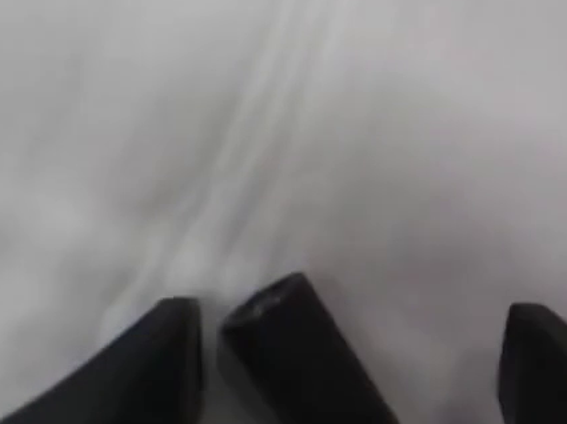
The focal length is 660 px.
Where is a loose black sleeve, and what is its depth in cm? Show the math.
Position in the image: (310, 375)
Endpoints: (268, 411), (355, 355)
Apparent size = √((355 - 268)² + (411 - 355)²) = 103 px
Physical size ≈ 1.8 cm
Depth = focal length × physical size / apparent size = 660 × 1.8 / 103 = 11.5 cm
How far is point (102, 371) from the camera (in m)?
0.089
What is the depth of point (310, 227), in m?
0.129
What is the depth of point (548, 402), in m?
0.100
